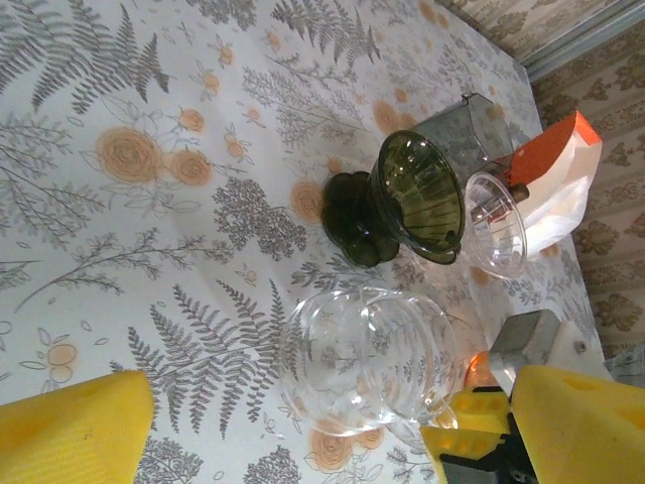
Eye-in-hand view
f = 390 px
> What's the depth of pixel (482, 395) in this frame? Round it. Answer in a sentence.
The z-distance from the camera to pixel (482, 395) is 10 inches.
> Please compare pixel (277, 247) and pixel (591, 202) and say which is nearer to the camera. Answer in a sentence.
Of pixel (277, 247) and pixel (591, 202), the lower depth value goes to pixel (277, 247).
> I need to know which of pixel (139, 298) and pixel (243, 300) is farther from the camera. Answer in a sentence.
In terms of distance to the camera, between pixel (139, 298) and pixel (243, 300) the larger belongs to pixel (243, 300).
